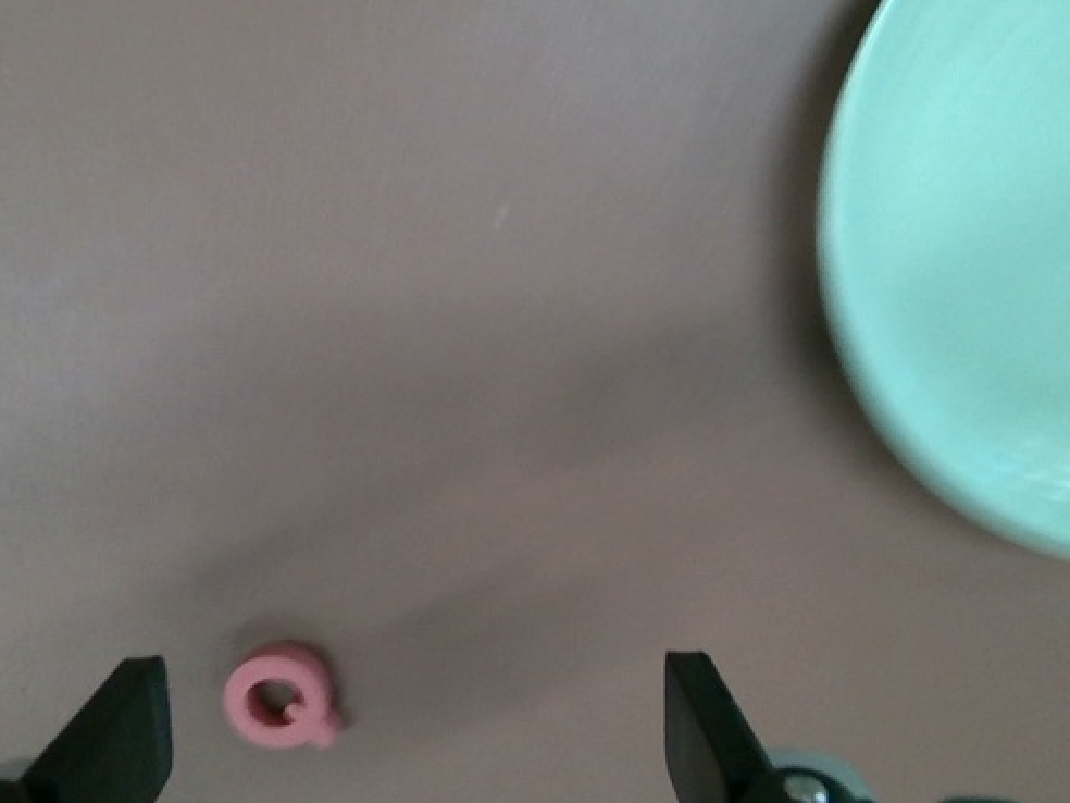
is the pink letter thinner than 3 inches across
(yes/no) Yes
